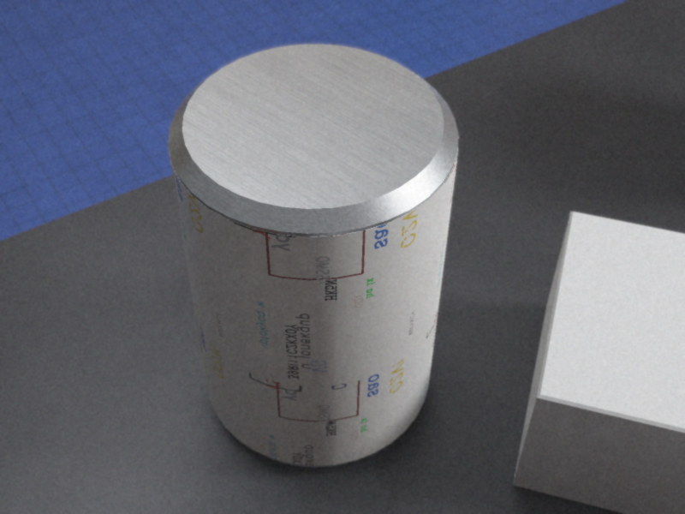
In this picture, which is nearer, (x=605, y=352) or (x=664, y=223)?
(x=605, y=352)

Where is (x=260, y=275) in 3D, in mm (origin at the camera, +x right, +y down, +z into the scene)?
(-20, 4, 231)

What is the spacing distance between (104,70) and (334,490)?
1446mm

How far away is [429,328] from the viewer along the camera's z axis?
0.901ft

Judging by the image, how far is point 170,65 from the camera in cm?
163.4

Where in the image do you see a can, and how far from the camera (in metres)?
[315,245], 0.220 metres

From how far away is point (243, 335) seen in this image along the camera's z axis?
252 mm

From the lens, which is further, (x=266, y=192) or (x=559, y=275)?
(x=559, y=275)

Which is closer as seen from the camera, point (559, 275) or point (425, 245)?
point (425, 245)

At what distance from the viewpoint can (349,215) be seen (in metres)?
0.218

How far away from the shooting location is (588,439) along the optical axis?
0.264 m

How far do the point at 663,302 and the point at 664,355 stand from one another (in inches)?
0.79

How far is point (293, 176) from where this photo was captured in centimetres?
22.5

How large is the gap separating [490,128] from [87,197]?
1.088 metres

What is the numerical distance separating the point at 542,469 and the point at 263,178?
12.6 cm

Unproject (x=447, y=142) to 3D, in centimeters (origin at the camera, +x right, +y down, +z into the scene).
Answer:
(2.6, -2.8, 23.6)

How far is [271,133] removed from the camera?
0.236 meters

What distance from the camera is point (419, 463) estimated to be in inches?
11.72
